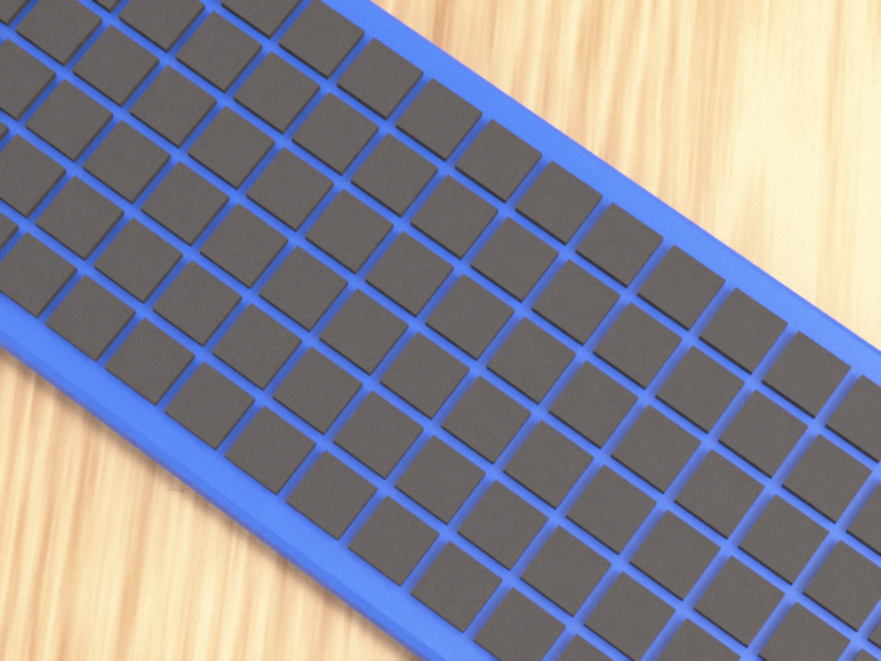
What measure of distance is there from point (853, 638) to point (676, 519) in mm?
51

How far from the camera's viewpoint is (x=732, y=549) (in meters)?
0.577

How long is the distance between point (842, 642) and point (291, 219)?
172 mm

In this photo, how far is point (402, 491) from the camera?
579 mm

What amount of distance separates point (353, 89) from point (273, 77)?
2.1 cm

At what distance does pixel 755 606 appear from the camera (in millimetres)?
570

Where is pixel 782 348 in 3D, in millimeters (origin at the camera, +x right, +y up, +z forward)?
(86, -4, 592)

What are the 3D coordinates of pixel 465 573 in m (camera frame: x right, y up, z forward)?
(0.006, -0.059, 0.572)

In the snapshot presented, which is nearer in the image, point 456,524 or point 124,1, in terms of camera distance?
point 456,524

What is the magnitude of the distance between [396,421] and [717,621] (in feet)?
0.301

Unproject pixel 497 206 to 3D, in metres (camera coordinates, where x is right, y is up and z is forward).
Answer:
(0.015, 0.032, 0.603)

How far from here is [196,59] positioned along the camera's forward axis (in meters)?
0.611

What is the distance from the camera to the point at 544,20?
0.633 metres

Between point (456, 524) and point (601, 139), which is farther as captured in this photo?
point (601, 139)

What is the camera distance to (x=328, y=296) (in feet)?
1.945

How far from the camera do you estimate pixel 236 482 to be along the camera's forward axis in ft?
1.908

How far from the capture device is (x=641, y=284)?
59.7cm

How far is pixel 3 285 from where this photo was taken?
0.593m

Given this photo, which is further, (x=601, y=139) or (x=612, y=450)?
(x=601, y=139)

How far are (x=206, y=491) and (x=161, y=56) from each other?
0.117 meters

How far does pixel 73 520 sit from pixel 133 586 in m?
0.023
